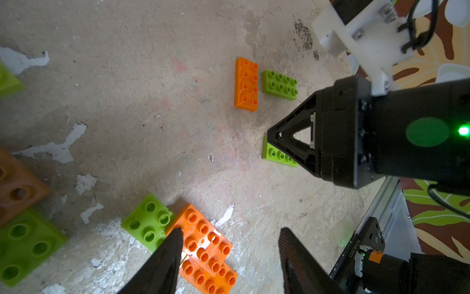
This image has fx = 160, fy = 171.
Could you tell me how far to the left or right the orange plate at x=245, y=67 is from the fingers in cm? Right 1.7 cm
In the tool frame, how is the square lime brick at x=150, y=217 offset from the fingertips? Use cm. Left 7.2 cm, down 3.2 cm, forward 4.0 cm
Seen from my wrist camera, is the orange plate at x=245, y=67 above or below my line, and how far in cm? Up 7.4 cm
